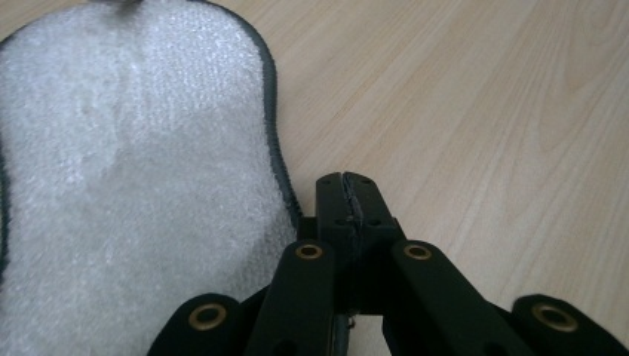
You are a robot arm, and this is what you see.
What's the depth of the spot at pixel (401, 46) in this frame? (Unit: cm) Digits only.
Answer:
15.6
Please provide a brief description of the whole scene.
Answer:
A pale, fluffy textile pad with rounded contours and a dark stitched border lies on the left, on a light wood-grain surface. A black gripper with brass-coloured rings at its joints extends from the bottom of the view, with its jaws closed beside the edge of the pad.
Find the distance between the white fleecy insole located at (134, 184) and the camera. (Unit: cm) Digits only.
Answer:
11.6
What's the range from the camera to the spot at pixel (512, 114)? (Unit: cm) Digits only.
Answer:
15.1
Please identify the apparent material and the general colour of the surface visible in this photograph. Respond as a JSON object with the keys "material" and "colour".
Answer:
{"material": "wood or wood-effect", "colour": "light beige"}
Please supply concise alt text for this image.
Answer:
Black gripper beside a fluffy, dark-edged pad
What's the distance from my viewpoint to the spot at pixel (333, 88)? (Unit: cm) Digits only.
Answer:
14.2
